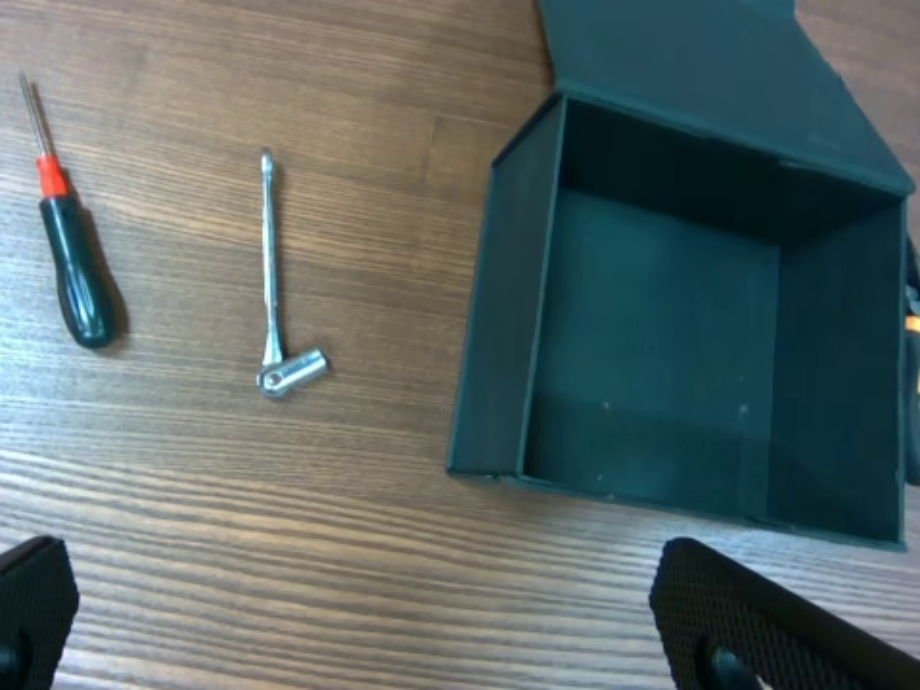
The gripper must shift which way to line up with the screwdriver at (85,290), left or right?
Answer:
left
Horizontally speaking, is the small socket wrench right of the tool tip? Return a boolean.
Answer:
false
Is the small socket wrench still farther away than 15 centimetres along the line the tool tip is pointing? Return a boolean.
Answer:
true
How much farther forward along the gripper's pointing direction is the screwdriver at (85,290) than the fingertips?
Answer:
20.0 centimetres
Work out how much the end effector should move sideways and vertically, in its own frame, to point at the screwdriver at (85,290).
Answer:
left: 13.2 centimetres, then down: 3.2 centimetres
